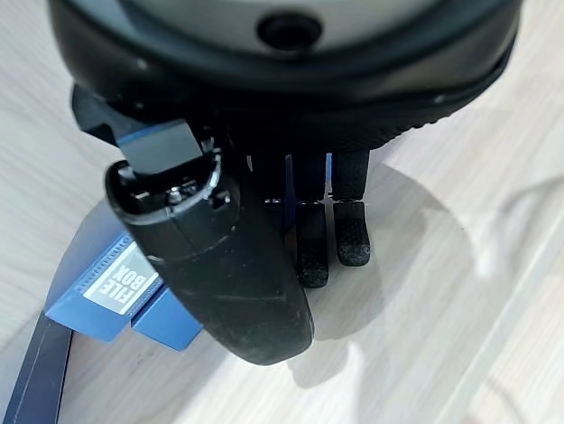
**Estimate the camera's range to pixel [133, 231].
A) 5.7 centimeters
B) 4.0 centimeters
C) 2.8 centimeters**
A)

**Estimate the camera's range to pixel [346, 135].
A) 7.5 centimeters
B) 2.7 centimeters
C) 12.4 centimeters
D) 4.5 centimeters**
A)

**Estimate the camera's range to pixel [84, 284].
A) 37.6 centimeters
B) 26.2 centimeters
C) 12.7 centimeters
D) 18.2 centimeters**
C)

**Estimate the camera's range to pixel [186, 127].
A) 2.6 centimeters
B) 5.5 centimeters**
B)

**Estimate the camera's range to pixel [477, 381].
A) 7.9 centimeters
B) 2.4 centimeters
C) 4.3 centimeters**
A)

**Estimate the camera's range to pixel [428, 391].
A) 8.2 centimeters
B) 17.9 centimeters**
A)

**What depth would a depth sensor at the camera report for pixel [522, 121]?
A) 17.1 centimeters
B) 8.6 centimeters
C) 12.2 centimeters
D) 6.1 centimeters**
C)

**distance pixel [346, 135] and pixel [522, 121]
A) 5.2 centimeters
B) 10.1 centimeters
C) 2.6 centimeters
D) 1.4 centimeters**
B)

